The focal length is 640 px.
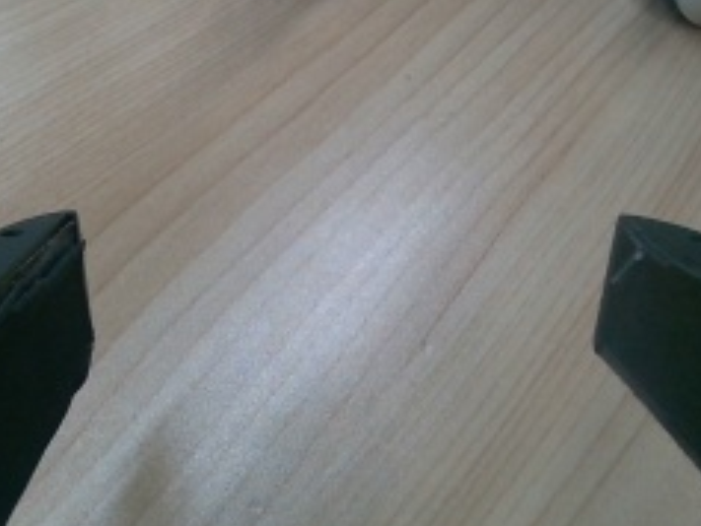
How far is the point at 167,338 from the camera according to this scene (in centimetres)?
14.0

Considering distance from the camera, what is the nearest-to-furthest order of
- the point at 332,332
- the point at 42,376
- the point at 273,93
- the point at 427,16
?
the point at 42,376
the point at 332,332
the point at 273,93
the point at 427,16

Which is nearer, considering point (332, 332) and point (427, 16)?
point (332, 332)

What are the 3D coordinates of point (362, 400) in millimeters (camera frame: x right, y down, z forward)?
(2, 29, 137)

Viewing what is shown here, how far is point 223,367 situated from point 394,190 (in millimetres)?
64

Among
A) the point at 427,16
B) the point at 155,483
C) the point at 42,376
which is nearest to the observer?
the point at 42,376

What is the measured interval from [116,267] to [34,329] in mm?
69

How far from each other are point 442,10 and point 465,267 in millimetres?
96

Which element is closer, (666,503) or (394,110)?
(666,503)

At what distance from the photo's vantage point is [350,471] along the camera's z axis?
13.0 cm

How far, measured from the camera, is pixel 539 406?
141 millimetres

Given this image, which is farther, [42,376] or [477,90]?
[477,90]

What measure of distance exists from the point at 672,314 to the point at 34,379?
3.21 inches

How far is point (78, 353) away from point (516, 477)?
0.09 metres

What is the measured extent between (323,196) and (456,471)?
0.07 m

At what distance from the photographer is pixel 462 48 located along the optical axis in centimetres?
19.8

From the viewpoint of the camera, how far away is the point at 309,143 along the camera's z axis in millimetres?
173

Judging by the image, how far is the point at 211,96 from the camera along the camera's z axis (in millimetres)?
178

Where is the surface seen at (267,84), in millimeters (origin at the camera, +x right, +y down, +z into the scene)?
(-24, -52, 183)

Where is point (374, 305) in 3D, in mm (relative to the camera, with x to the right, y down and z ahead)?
(5, 10, 149)

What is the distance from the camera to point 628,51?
20.4 centimetres

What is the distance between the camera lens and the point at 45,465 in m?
0.12

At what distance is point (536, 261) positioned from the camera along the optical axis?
0.16 m
